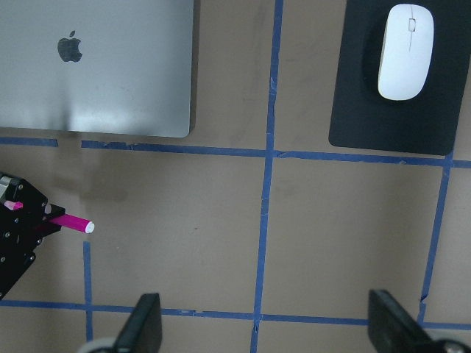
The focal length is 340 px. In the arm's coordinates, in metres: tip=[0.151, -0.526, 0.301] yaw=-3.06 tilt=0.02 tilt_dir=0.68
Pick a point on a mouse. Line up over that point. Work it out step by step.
Mouse: pixel (408, 40)
Going straight down, the gripper lands at: (249, 192)
Error right in the picture ≈ 0.192 m
Error up in the picture ≈ 0.183 m
Picture right, in the arm's axes = (cos(yaw), sin(yaw)) = (cos(-3.06), sin(-3.06)) = (-0.997, -0.082)
Picture up, in the arm's axes = (-sin(yaw), cos(yaw)) = (0.082, -0.997)
Move = error right · picture right + error up · picture up = 0.192 · (-0.997, -0.082) + 0.183 · (0.082, -0.997) = (-0.176, -0.198) m
Target = tip + move = (0.151, -0.526) + (-0.176, -0.198) = (-0.025, -0.724) m
Distance to move = √((-0.176)² + (-0.198)²) = 0.265 m
Lined up to begin with (within 0.02 m)? 0.265 ≥ 0.02, so no
